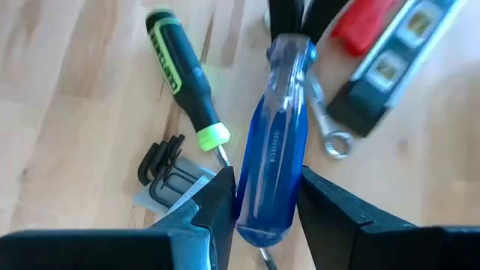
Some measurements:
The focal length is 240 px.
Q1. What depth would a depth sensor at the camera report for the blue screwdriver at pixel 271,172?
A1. approx. 89 millimeters

